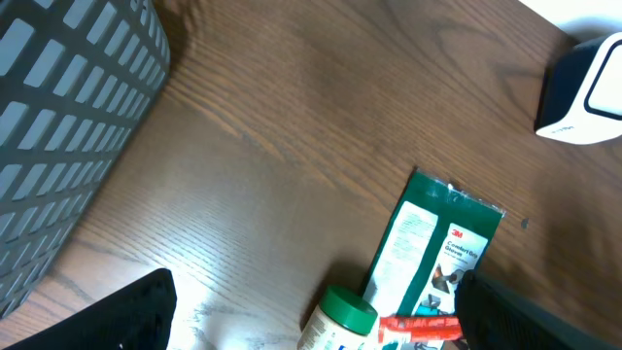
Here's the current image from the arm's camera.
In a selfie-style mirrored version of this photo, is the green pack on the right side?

No.

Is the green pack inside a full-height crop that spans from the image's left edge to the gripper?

No.

